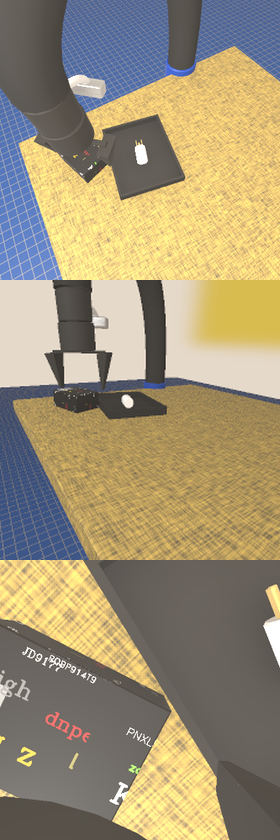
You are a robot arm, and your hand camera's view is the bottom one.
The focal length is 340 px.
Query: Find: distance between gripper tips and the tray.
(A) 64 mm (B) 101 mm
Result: (B)
